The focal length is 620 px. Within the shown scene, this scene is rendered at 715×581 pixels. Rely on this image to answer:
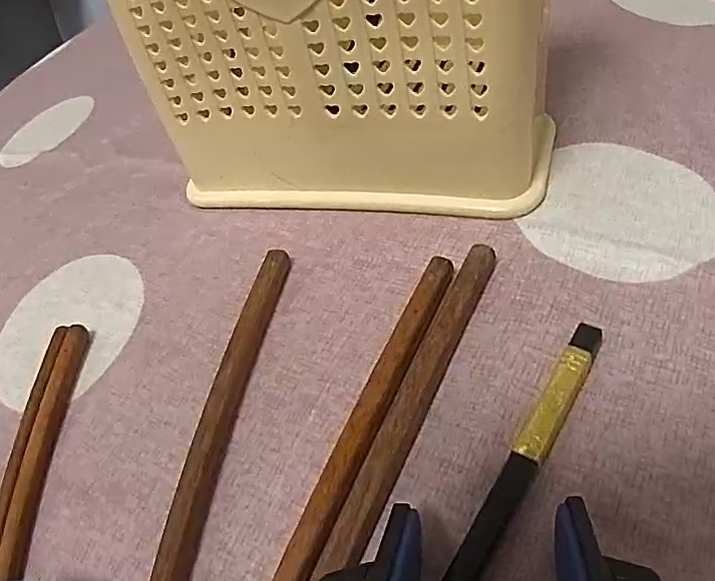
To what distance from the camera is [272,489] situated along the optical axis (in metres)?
0.142

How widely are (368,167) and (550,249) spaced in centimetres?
6.2

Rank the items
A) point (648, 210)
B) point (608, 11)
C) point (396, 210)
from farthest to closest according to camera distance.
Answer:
point (608, 11), point (396, 210), point (648, 210)

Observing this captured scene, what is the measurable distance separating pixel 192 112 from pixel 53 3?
87.0cm

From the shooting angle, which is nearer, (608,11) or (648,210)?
(648,210)

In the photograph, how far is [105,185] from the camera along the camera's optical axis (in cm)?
26.0

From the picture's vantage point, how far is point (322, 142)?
0.191m

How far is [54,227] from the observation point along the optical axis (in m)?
0.249

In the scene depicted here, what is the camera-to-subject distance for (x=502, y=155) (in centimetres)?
17.4

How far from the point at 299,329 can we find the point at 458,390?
0.051 metres

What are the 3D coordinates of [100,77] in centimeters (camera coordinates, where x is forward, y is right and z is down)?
(36.5, -17.4, -14.1)

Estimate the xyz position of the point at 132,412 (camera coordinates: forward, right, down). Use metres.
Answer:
(0.168, -0.066, 0.033)

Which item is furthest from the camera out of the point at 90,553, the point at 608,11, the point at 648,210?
the point at 608,11

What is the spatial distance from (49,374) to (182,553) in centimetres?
8.4

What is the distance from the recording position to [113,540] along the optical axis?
0.463 feet

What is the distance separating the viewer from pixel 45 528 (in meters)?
0.148

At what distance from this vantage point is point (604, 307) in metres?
0.155

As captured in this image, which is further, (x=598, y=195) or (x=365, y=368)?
(x=598, y=195)

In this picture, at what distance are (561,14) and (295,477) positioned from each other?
0.886 feet

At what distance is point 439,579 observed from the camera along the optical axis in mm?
117

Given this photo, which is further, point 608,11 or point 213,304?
point 608,11

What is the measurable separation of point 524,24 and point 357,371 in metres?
0.100

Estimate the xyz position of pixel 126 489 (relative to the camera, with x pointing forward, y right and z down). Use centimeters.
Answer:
(15.1, -6.4, 5.0)
